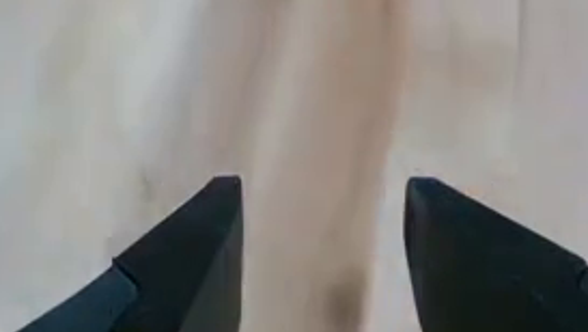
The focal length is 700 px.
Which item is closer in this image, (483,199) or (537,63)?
(483,199)

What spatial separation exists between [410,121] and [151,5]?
10.6cm

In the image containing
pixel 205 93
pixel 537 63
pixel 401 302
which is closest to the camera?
pixel 401 302

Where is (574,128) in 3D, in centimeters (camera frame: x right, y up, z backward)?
(10.1, 1.4, -25.8)

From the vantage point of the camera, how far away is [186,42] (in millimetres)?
255

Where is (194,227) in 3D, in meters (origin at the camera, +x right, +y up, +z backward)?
(-0.013, -0.008, -0.088)

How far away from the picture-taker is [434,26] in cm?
27.1

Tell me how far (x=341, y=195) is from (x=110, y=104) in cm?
8.6

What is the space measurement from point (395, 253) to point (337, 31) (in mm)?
88

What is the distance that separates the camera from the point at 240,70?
253mm

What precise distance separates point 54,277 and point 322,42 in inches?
4.95

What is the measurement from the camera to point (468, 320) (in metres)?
0.083

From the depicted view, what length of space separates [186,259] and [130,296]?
10mm

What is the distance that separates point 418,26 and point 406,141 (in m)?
0.051

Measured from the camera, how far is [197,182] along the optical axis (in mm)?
233

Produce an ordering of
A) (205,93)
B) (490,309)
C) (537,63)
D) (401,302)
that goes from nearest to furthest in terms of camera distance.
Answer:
(490,309) < (401,302) < (205,93) < (537,63)

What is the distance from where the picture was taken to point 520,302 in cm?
7.1

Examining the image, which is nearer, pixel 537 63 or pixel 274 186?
pixel 274 186

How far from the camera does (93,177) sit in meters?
0.229

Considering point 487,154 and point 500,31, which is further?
point 500,31

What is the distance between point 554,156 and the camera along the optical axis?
25.2 centimetres

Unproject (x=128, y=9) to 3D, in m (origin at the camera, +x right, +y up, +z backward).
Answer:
(-0.063, 0.059, -0.258)

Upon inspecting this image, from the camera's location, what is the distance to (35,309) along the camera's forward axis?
0.209 metres
